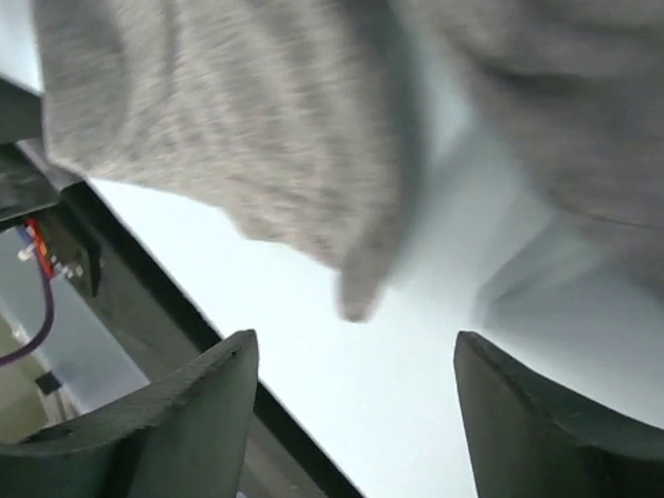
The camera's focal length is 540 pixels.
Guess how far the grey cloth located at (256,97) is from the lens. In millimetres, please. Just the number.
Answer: 178
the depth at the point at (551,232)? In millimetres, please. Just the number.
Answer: 133
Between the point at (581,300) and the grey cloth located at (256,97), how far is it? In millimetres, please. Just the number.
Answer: 117
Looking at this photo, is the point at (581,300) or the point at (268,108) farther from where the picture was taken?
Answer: point at (268,108)
